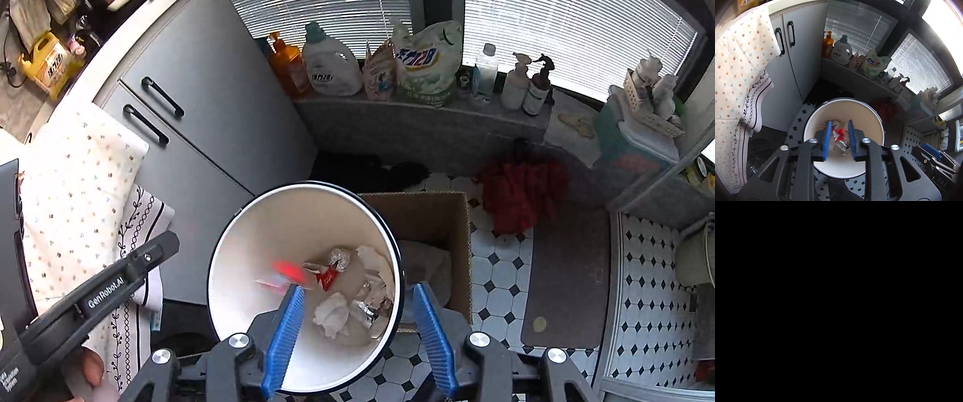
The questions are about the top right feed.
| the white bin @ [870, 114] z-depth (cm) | 29.1 |
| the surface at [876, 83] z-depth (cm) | 75.5 |
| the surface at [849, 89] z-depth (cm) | 99.9 |
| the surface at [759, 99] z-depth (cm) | 26.2 |
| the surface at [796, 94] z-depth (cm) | 64.3 |
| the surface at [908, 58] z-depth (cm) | 54.5 |
